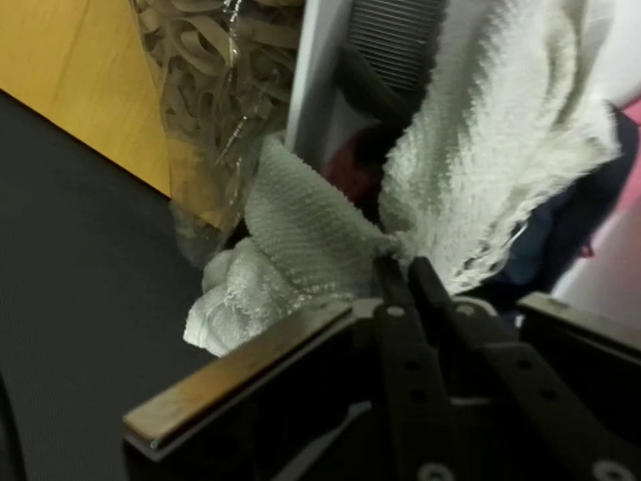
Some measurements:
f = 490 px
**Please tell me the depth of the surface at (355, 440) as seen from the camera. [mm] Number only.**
87

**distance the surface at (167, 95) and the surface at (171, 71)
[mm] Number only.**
22

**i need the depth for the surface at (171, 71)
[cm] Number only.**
34.6

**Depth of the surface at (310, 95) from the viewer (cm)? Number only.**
27.5

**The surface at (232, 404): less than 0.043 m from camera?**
no

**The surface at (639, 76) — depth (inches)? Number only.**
13.8

